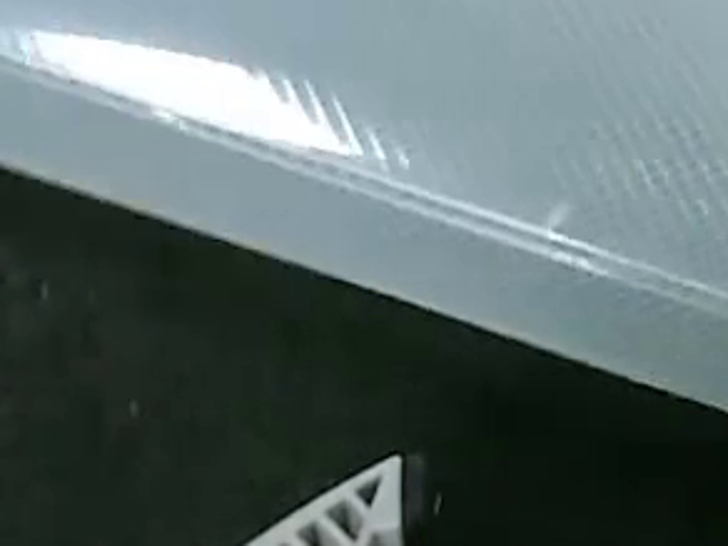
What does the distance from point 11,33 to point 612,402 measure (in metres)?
0.10

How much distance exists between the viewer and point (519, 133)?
0.16m

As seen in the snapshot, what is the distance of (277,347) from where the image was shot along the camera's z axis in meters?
0.16

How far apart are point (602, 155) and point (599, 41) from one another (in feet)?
0.06

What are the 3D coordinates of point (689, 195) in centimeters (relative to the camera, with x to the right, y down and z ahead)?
(4.7, -1.1, 16.0)

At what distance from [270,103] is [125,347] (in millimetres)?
40

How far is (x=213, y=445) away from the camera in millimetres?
156

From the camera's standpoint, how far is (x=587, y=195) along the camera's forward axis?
15.9 cm

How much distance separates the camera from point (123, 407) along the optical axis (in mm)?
157

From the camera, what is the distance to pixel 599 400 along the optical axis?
0.16m

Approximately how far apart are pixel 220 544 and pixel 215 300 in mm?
33

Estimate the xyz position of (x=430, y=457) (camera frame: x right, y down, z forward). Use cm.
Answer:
(0.9, 2.5, 15.5)

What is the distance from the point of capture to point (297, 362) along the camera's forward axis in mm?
159

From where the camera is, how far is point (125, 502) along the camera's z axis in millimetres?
153

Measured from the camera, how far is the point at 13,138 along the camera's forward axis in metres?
0.15

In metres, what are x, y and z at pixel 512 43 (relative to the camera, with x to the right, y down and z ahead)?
(0.022, -0.034, 0.168)
